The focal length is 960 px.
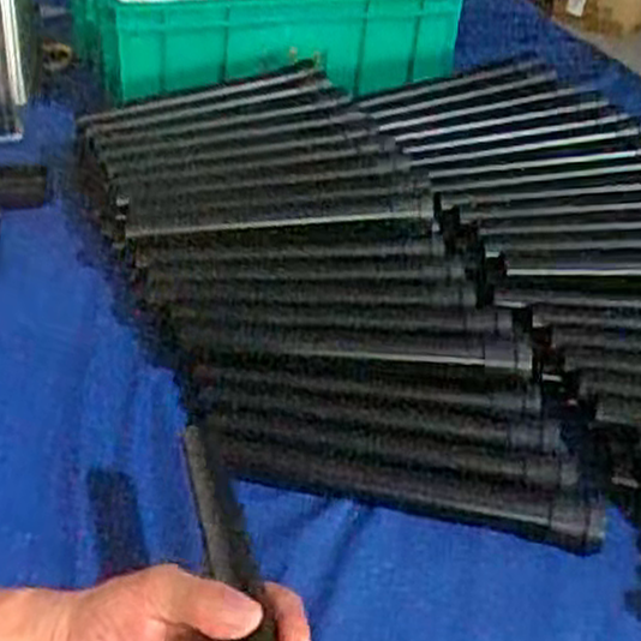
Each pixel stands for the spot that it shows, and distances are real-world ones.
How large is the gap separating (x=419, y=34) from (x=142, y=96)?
0.303 m

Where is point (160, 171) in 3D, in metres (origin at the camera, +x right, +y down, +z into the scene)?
(-0.138, -0.129, 0.829)

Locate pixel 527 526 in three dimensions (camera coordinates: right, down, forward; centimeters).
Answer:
(12.8, 12.7, 58.8)

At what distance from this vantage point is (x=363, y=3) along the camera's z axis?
973mm

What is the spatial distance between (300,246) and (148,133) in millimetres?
230

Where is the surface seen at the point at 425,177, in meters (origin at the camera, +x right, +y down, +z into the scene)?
(0.091, -0.124, 0.824)

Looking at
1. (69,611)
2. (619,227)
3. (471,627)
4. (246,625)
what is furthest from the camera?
(619,227)

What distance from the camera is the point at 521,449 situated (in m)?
0.633

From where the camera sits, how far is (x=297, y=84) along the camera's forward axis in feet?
3.020

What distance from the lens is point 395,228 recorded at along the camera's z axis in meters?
0.755

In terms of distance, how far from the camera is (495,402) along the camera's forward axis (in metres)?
0.661

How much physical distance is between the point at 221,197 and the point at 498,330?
265 millimetres

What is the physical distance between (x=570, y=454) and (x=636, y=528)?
65 millimetres

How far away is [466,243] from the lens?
2.523 ft

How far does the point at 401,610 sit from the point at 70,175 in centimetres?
50.2

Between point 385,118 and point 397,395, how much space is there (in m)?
0.334

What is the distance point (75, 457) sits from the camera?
72.0 cm

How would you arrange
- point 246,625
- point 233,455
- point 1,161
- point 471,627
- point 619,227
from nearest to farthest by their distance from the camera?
point 246,625 < point 471,627 < point 233,455 < point 619,227 < point 1,161

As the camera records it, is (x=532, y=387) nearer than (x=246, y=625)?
No

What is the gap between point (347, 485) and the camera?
0.607 meters

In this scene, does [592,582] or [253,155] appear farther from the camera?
[253,155]

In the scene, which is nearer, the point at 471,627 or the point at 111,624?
the point at 111,624

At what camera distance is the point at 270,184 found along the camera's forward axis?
812 mm
